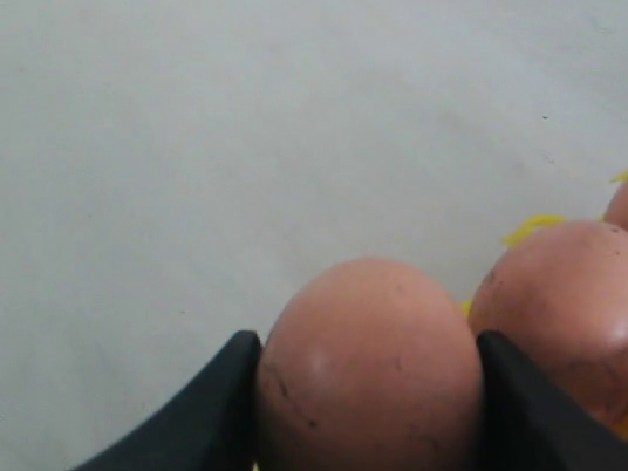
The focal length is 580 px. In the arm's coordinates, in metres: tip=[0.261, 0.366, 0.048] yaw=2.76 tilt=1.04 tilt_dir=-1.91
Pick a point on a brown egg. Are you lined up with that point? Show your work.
Brown egg: at (369, 402)
Going straight down, the gripper lands at: (370, 372)
Gap right in the picture ≈ 0.001 m
Gap up in the picture ≈ -0.018 m
Picture right, in the arm's axes = (cos(yaw), sin(yaw)) = (cos(2.76), sin(2.76)) = (-0.928, 0.372)
Picture up, in the arm's axes = (-sin(yaw), cos(yaw)) = (-0.372, -0.928)
Move = gap right * picture right + gap up * picture up = 0.001 * (-0.928, 0.372) + (-0.018) * (-0.372, -0.928) = (0.006, 0.017) m
Target = tip + move = (0.261, 0.366) + (0.006, 0.017) = (0.267, 0.383) m
Length of the move = sqrt(0.006^2 + 0.017^2) = 0.018 m
Lined up (within 0.02 m)? 0.018 < 0.02, so yes
